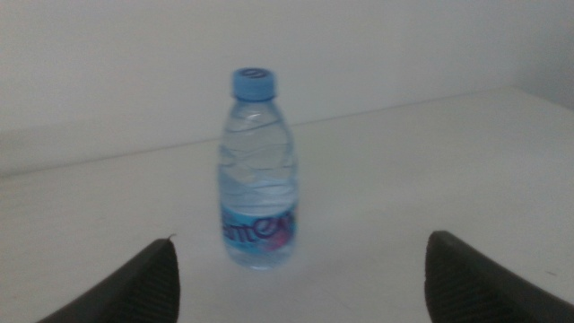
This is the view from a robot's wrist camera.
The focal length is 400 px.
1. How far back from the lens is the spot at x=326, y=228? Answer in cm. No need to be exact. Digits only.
39
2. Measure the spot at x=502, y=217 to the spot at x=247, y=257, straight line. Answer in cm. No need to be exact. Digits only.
26
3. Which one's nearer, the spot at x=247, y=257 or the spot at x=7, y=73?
spot at x=247, y=257
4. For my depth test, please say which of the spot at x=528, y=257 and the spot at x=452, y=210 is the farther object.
spot at x=452, y=210
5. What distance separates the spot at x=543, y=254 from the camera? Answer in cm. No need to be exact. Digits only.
37
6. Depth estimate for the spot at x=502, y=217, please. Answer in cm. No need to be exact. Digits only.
41
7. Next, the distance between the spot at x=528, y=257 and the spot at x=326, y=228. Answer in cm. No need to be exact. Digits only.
18
